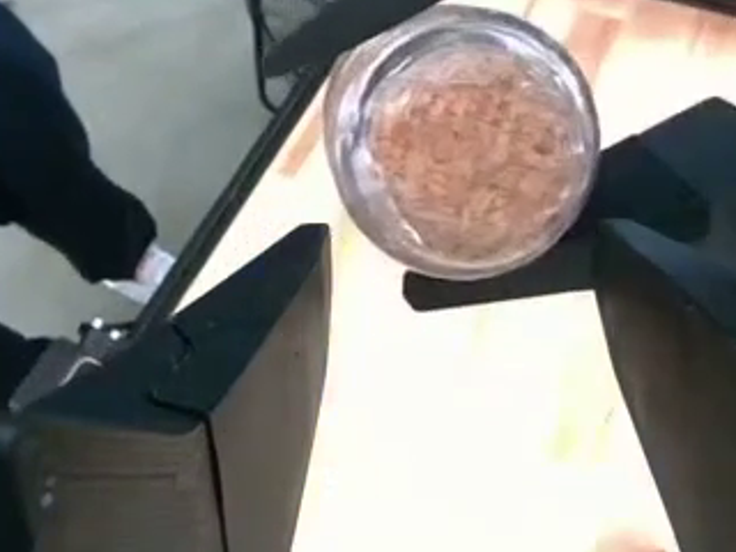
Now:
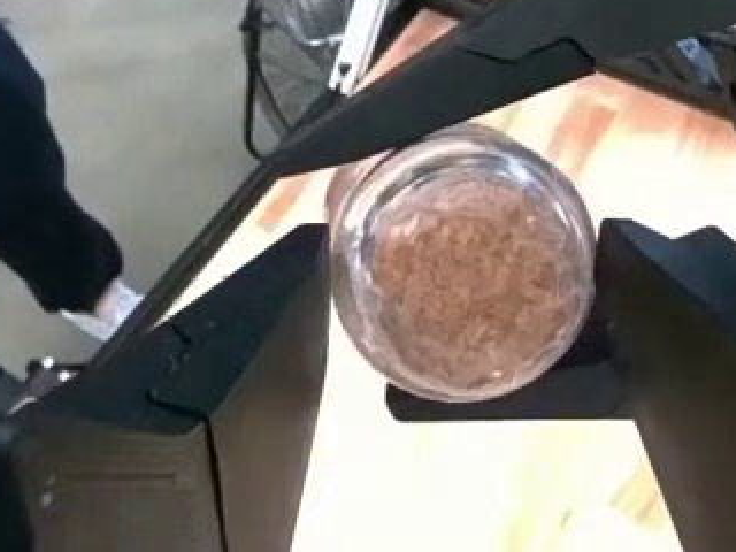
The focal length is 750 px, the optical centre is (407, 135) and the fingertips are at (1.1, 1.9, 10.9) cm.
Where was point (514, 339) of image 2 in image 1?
[519, 206]
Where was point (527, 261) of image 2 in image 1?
[526, 126]
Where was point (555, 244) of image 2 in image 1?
[553, 106]
